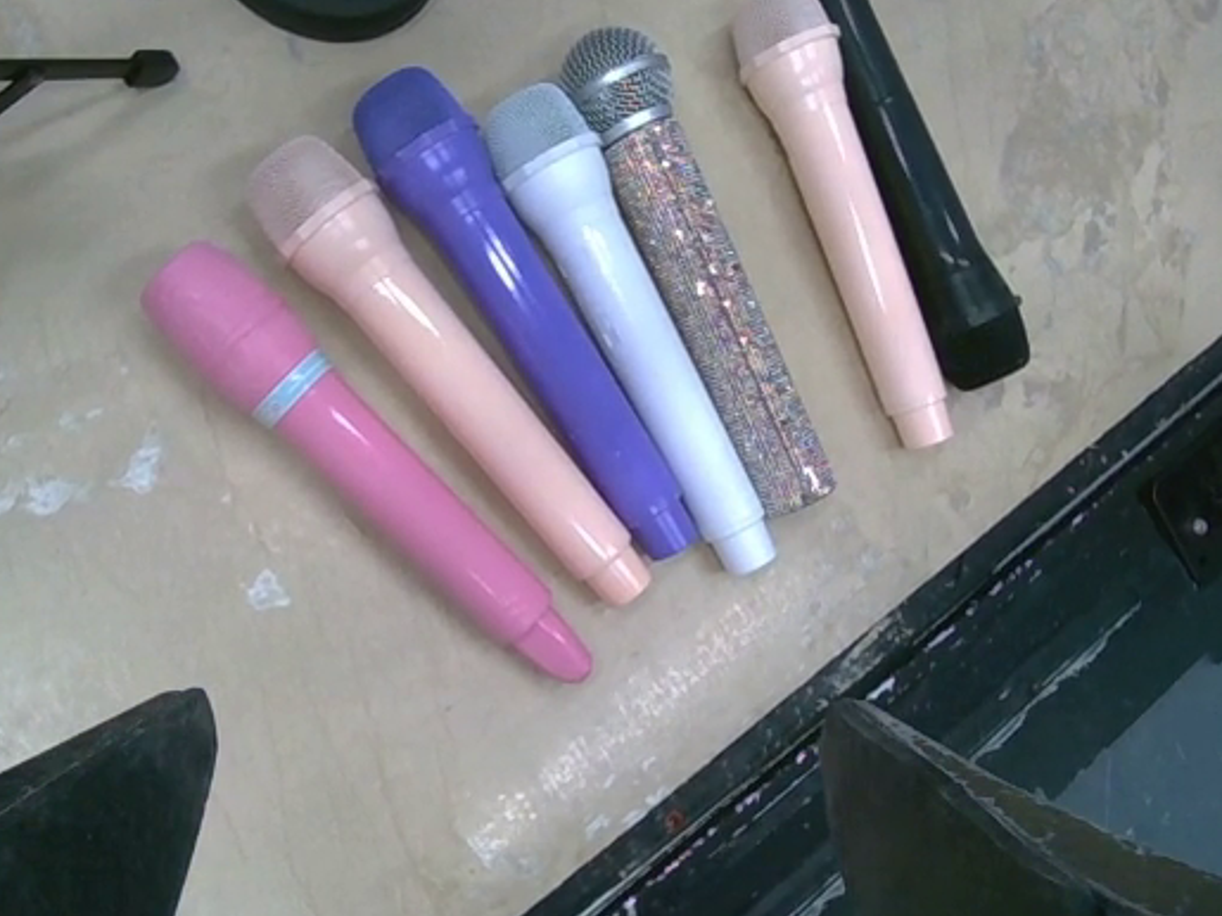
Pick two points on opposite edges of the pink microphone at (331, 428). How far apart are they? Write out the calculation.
True size ≈ 23.3 cm
Edges: (167, 264), (582, 678)
Apparent size = sqrt((582 - 167)^2 + (678 - 264)^2) = 586 px
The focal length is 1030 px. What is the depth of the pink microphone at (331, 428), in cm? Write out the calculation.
Depth = focal length * true size / apparent size = 1030 * 23.3 / 586 = 41.0 cm
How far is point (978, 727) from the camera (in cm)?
53.0
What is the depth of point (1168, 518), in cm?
57.7
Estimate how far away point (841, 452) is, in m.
0.520
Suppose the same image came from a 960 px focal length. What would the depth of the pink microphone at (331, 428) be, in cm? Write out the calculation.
Depth = focal length * true size / apparent size = 960 * 23.3 / 586 = 38.2 cm
